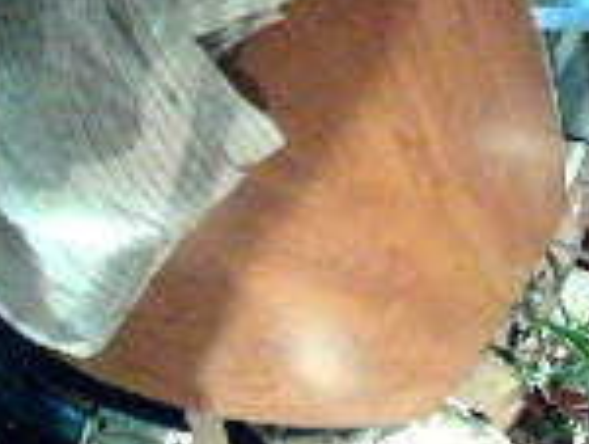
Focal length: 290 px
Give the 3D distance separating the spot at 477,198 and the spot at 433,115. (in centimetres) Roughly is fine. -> Approx. 15cm.
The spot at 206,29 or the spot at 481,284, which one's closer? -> The spot at 206,29.
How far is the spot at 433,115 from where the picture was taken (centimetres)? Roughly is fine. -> Approx. 25cm.
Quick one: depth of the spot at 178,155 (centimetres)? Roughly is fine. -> Approx. 17cm.
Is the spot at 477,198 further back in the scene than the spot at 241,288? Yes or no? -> Yes.
